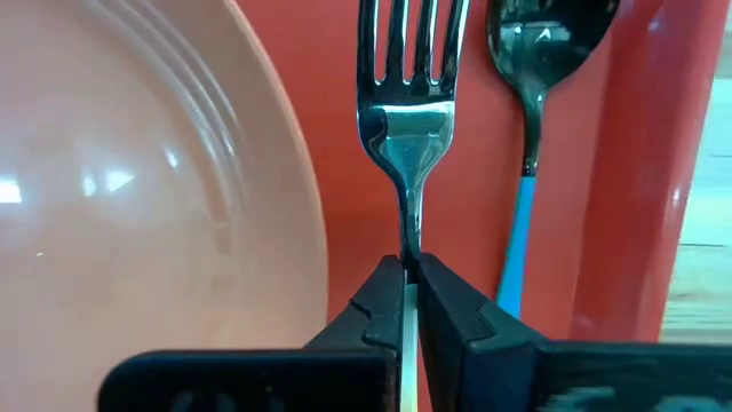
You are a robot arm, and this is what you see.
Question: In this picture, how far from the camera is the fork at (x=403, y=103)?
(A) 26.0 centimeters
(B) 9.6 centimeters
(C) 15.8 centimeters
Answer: (B) 9.6 centimeters

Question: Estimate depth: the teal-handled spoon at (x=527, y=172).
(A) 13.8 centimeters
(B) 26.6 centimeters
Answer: (A) 13.8 centimeters

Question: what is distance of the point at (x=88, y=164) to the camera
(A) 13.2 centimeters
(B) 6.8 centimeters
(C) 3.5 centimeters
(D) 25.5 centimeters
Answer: (A) 13.2 centimeters

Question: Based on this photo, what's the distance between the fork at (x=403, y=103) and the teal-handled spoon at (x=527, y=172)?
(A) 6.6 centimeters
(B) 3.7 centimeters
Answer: (A) 6.6 centimeters

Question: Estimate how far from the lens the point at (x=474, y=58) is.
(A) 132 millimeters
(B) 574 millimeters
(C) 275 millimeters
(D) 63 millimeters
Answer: (A) 132 millimeters

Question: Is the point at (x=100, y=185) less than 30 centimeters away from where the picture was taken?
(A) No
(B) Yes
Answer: (B) Yes

